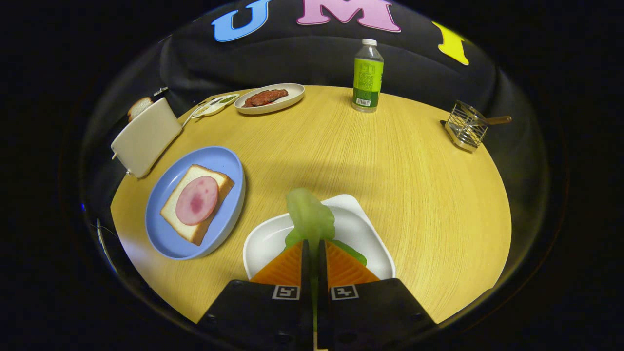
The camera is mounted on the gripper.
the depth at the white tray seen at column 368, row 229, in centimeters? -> 15.5 cm
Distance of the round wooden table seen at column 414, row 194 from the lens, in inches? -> 7.6 in
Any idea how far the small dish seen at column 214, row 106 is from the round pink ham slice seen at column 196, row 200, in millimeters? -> 447 mm
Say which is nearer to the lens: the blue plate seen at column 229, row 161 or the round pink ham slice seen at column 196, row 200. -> The round pink ham slice
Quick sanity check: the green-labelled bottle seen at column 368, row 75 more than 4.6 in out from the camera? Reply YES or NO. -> YES
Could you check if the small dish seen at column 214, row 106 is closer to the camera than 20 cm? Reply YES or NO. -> NO
